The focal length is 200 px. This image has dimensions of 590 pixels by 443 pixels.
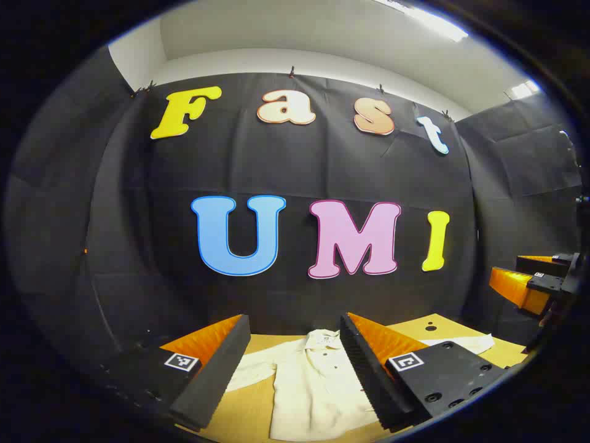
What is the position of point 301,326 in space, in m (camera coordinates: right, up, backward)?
(0.025, -0.461, -0.663)

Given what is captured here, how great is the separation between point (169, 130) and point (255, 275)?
78.3cm

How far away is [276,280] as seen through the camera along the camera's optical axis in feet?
2.153

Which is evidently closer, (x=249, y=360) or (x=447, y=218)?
(x=249, y=360)

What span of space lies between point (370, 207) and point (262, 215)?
0.385 metres

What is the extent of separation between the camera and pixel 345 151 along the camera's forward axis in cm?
67.4

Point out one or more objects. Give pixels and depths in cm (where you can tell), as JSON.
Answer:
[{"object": "black cloth wall", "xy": [302, 296], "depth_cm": 65.9}, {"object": "wooden table", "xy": [440, 325], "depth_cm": 55.4}, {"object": "cream button-up shirt", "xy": [308, 384]}]

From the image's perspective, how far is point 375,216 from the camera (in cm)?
66.5

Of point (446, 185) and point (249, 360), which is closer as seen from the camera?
point (249, 360)

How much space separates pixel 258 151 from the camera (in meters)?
0.664

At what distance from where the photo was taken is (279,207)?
0.658m

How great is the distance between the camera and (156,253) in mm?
641

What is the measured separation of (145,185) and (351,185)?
0.834 m

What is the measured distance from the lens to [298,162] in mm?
667

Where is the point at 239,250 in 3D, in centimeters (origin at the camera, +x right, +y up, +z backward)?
(-19.2, -11.3, -65.1)

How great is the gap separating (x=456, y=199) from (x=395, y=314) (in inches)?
25.50

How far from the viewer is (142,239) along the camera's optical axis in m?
0.625
